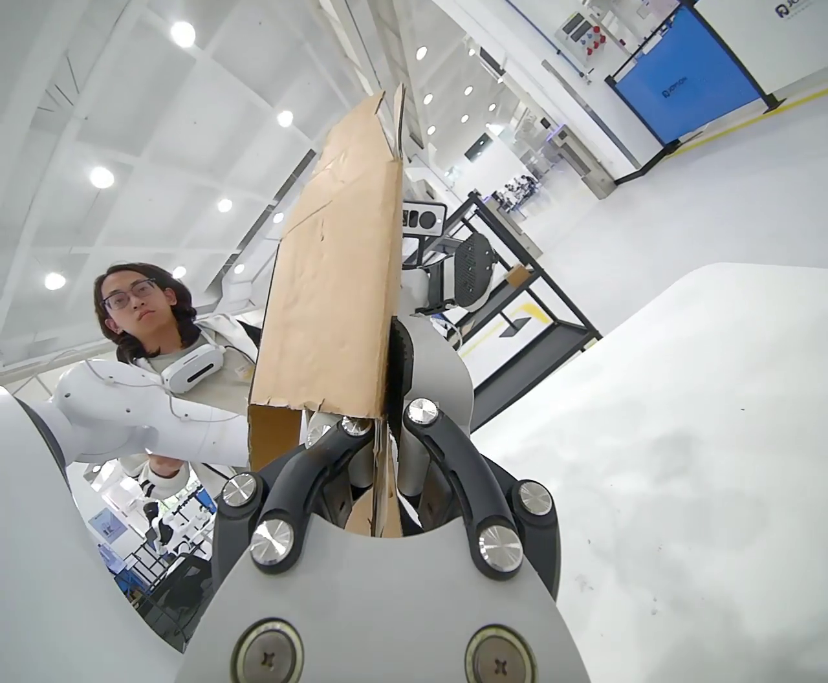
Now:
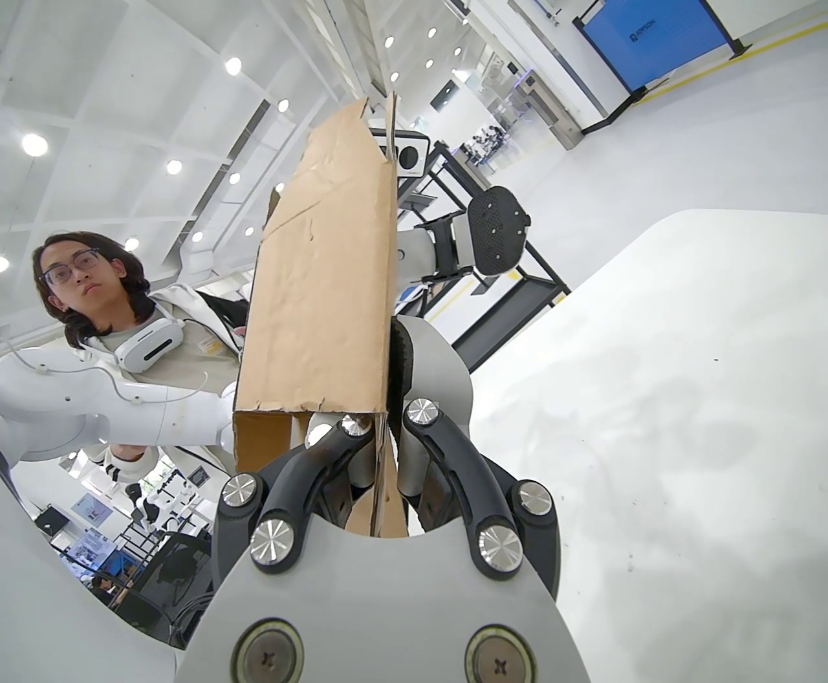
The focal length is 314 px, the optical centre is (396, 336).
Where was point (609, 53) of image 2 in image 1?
[638, 108]
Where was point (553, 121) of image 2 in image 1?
[585, 172]
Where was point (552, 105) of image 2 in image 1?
[584, 157]
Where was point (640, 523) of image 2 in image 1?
[663, 571]
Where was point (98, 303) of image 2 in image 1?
[150, 327]
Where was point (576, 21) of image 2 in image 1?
[608, 79]
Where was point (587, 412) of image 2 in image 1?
[613, 458]
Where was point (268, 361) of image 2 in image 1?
moved
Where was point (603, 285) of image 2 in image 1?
[630, 332]
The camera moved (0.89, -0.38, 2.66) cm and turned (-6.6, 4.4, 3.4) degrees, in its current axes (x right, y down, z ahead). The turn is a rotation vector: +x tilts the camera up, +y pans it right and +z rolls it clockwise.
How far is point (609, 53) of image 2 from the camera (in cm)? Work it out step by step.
Same point in image 1: (638, 108)
Lens distortion: too large to triangulate
Estimated depth ≈ 289.2 cm
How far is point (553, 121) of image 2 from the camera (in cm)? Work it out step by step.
Same point in image 1: (585, 172)
Lens distortion: too large to triangulate
Estimated depth ≈ 367.2 cm
